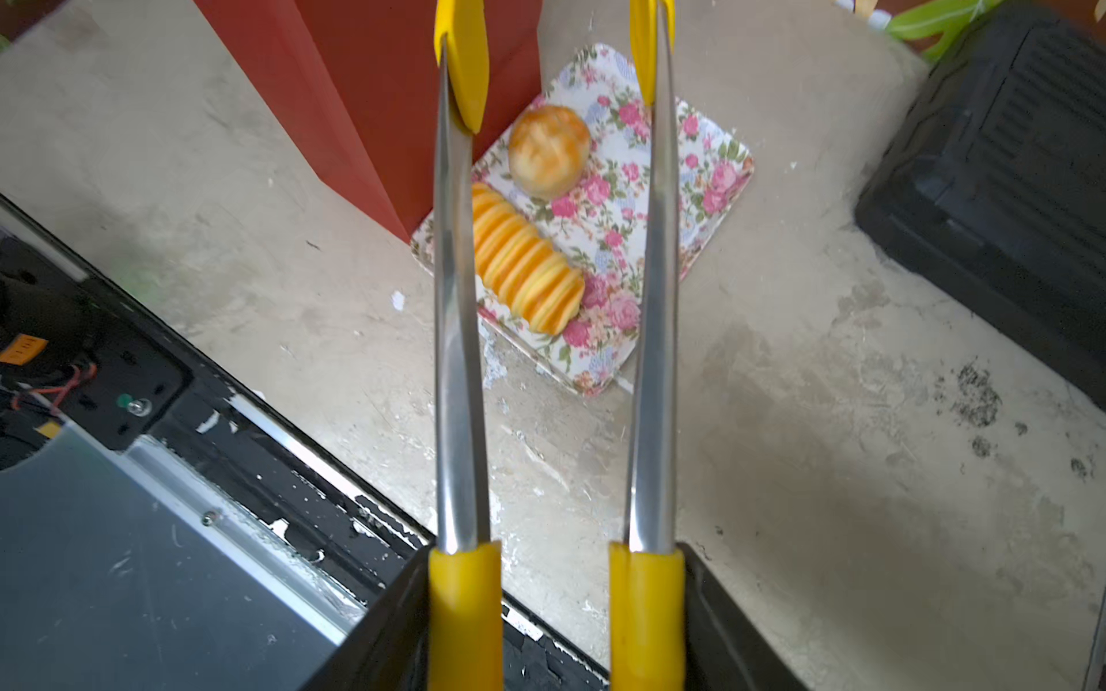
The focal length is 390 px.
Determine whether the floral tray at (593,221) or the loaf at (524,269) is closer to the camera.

the loaf

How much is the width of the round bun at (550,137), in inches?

2.7 in

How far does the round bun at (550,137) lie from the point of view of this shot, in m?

0.338 m

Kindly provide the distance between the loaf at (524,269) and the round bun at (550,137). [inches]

4.5 in

